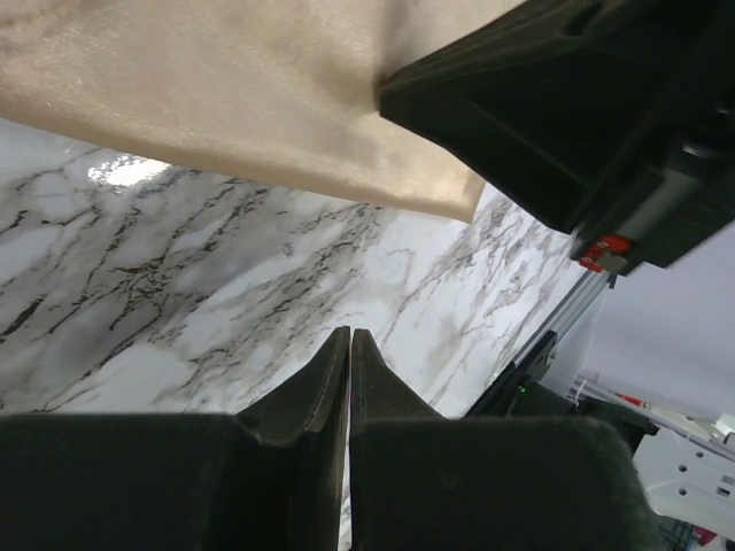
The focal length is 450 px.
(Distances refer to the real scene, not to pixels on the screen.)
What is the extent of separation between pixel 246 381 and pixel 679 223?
0.160m

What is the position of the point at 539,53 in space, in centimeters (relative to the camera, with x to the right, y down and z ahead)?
(4.1, -5.6, 10.9)

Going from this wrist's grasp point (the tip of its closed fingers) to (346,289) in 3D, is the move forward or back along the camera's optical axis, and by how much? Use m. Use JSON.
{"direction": "forward", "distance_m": 0.065}

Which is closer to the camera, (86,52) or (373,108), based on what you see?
(86,52)

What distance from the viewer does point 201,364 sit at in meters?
0.167

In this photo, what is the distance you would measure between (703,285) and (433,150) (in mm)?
583

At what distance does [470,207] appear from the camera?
0.807 ft

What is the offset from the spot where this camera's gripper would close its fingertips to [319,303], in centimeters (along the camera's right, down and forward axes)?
(-1.7, -0.9, 5.4)

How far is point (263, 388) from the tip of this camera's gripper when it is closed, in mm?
69

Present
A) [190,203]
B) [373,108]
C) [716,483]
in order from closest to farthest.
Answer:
1. [190,203]
2. [373,108]
3. [716,483]

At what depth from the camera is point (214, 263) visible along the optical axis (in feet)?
0.503

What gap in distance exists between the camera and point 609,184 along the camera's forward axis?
0.394 ft

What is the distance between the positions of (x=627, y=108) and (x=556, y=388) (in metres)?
0.663

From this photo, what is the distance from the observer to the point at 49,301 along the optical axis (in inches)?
4.70

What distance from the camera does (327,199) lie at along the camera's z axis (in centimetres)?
18.2

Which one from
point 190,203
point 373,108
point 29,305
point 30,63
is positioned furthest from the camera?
point 373,108

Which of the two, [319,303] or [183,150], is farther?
[319,303]

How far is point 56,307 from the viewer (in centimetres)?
12.1

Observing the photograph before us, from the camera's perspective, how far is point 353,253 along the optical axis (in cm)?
20.7

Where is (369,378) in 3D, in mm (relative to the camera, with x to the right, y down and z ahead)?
(0, 21, 98)

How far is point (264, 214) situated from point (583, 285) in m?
0.530

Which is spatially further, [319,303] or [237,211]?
[319,303]

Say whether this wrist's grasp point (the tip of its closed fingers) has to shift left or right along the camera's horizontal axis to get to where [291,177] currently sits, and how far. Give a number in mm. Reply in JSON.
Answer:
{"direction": "left", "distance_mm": 21}

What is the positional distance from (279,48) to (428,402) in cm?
27.6

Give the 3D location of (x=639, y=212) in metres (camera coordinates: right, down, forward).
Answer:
(0.066, -0.017, 0.110)

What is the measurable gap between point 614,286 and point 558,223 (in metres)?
0.630

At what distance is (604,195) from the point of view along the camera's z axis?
0.404ft
